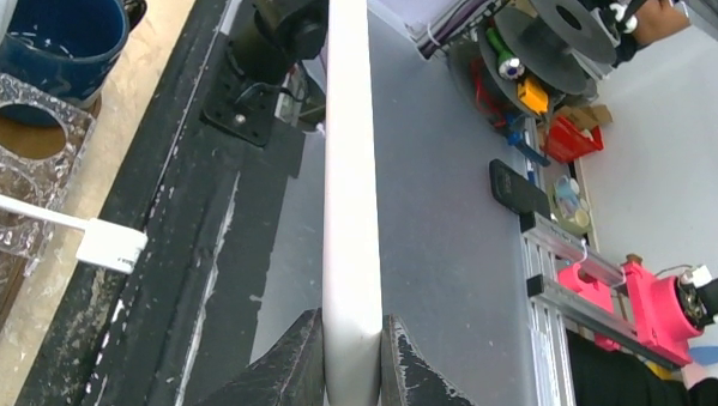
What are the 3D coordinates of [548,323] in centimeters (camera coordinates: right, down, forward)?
(27.1, 17.3, 71.8)

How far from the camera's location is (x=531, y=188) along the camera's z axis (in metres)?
0.833

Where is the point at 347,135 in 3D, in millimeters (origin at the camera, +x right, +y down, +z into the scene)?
(-3, -19, 153)

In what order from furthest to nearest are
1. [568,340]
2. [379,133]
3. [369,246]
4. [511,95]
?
[511,95] > [568,340] > [379,133] > [369,246]

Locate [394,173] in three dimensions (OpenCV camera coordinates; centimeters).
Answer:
(4.6, -3.7, 65.4)

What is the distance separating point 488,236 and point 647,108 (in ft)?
8.145

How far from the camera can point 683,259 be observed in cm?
227.6

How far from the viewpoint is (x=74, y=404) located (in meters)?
0.342

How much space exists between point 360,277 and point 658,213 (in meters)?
2.742

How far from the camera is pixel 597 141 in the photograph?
9.336 ft

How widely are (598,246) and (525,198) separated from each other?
207.7cm

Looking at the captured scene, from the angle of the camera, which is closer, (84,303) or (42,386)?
(42,386)

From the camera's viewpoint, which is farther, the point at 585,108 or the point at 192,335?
the point at 585,108

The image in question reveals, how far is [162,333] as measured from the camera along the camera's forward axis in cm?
39.3

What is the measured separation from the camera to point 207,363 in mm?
400

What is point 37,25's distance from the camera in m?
0.393

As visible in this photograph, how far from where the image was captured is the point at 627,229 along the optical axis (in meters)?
2.542

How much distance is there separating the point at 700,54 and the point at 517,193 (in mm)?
2480

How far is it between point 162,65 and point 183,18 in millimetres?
76

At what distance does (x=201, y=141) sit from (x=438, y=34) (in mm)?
473

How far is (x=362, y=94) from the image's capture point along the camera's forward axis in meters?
0.163

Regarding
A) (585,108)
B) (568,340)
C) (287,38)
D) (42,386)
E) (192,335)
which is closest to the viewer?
(42,386)

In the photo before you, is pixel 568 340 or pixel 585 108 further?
pixel 585 108
